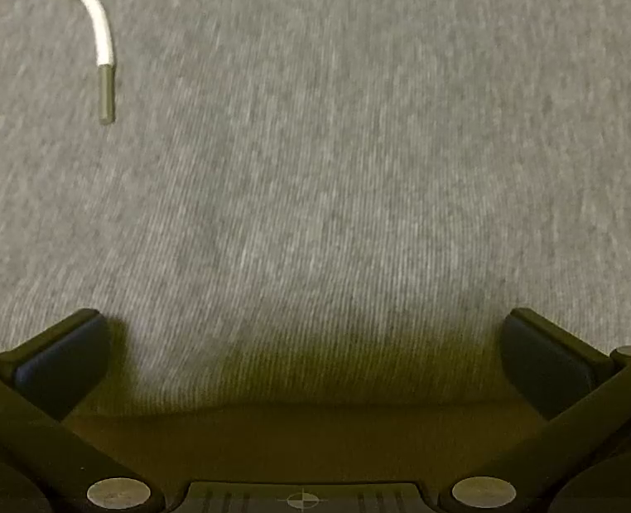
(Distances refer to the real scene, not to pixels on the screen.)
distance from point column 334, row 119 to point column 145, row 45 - 7.2 centimeters
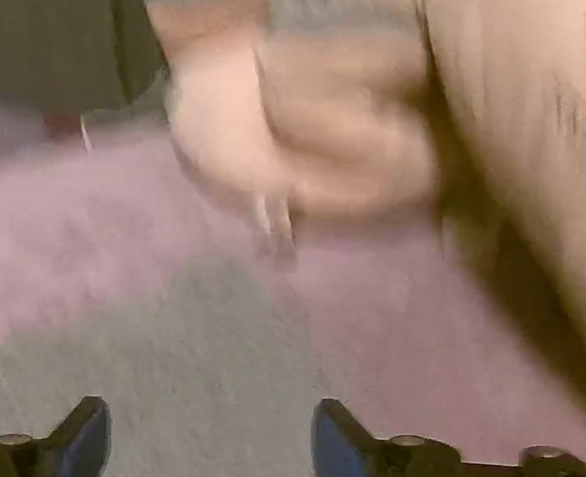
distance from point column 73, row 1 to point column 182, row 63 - 82.1 centimeters
